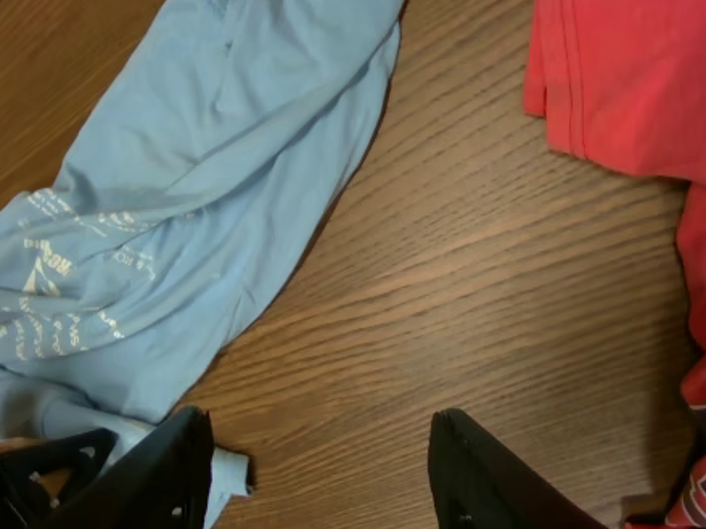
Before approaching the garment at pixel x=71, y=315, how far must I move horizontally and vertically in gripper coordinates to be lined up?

Move the gripper 194 millimetres left and 148 millimetres down.

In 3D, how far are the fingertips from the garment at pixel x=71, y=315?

The garment at pixel x=71, y=315 is 366 millimetres away.

